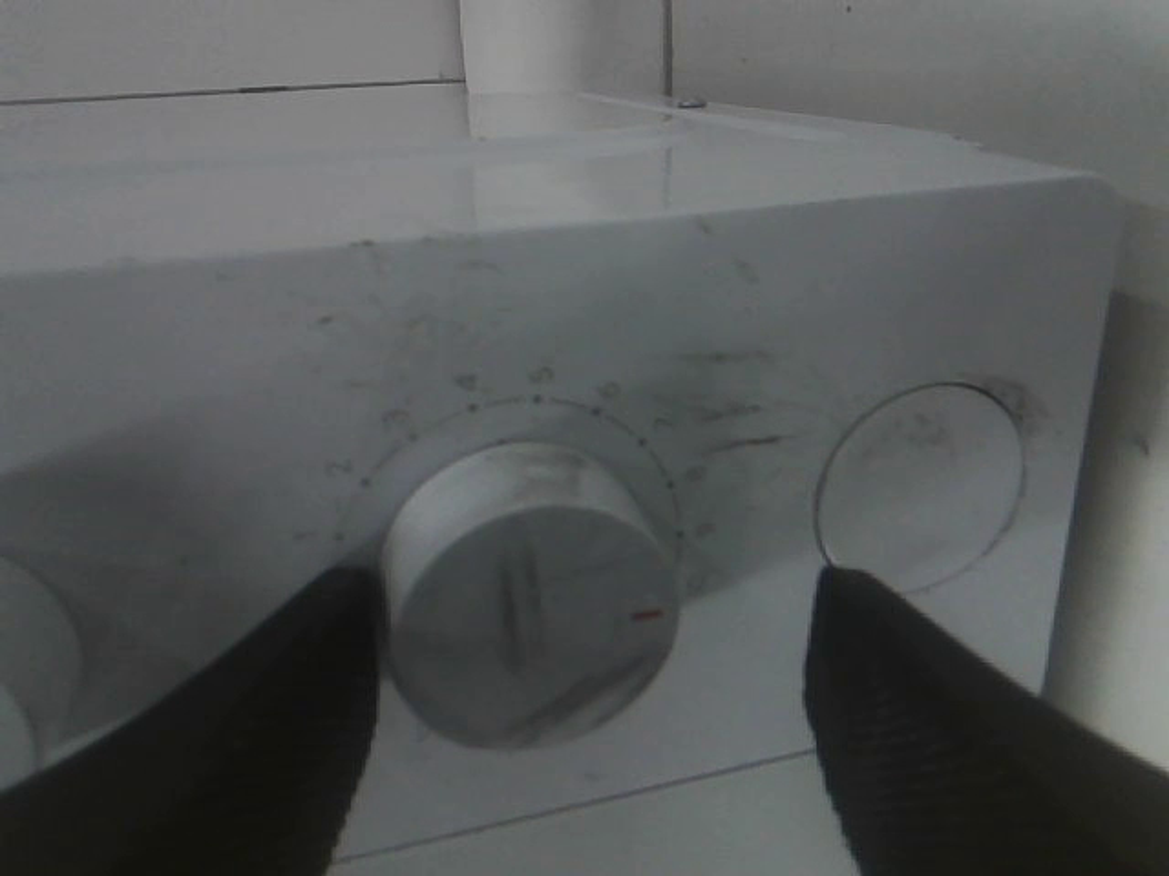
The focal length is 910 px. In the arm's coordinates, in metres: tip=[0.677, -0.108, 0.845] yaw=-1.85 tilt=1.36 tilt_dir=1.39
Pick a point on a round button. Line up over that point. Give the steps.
Round button: at (914, 482)
Where the gripper would land: (585, 640)
Offset right in the picture ≈ -0.012 m, ignoring height (the point only appears right of the landing spot because of the viewpoint)
Offset up in the picture ≈ 0.010 m
Picture right, in the arm's axes = (cos(yaw), sin(yaw)) = (cos(-1.85), sin(-1.85)) = (-0.276, -0.961)
Picture up, in the arm's axes = (-sin(yaw), cos(yaw)) = (0.961, -0.276)
Move = offset right * picture right + offset up * picture up = -0.012 * (-0.276, -0.961) + 0.010 * (0.961, -0.276) = (0.013, 0.009) m
New position = tip + move = (0.677, -0.108) + (0.013, 0.009) = (0.690, -0.099) m
Length of the move = sqrt(0.013^2 + 0.009^2) = 0.016 m
Lined up already (within 0.02 m)? 0.016 < 0.02, so yes
